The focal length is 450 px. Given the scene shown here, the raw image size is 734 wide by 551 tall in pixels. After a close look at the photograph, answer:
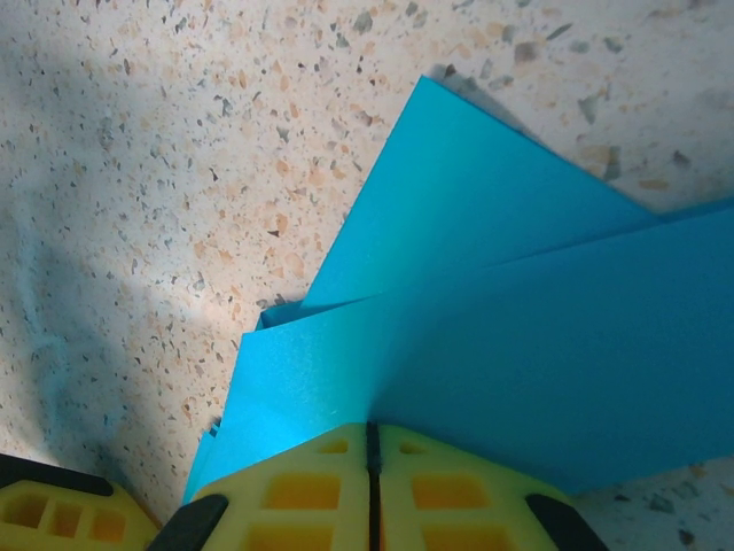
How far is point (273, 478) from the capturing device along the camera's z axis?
0.069 metres

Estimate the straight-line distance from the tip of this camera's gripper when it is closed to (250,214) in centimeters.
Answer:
5.7

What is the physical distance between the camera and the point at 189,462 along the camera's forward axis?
0.131m

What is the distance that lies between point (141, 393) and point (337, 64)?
11.2cm

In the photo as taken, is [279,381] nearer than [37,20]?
Yes

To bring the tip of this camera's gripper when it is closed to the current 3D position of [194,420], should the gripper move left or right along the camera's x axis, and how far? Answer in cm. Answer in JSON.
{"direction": "left", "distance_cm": 5.0}

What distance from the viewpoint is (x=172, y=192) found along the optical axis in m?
0.112

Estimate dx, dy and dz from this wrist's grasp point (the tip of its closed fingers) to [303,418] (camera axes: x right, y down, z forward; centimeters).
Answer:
(-1.6, -0.4, 0.7)

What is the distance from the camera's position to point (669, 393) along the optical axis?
0.204ft

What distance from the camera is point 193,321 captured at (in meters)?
0.118

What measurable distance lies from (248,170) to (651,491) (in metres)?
0.095

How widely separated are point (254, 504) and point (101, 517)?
11.1 cm

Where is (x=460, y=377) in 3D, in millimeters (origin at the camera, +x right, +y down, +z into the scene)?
(16, 17, 78)

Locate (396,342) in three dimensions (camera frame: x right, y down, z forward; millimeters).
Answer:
(5, 12, 84)

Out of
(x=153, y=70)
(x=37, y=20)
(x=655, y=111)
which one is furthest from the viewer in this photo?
(x=37, y=20)

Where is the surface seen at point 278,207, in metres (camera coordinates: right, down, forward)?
(-0.019, -0.016, 0.096)

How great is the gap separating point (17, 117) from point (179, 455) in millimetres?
119

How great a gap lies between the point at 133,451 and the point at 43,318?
6.1 centimetres

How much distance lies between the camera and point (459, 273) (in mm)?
76

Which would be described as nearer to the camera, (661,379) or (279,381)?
(661,379)

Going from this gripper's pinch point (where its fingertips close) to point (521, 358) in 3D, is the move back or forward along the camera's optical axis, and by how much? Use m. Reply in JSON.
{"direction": "back", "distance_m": 0.021}

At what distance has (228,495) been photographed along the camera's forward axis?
0.064 metres

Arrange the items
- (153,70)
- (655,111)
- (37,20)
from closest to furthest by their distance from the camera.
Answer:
(655,111), (153,70), (37,20)

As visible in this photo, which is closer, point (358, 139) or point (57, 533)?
point (358, 139)

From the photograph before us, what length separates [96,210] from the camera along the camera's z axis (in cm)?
13.1

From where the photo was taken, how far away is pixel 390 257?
82 millimetres
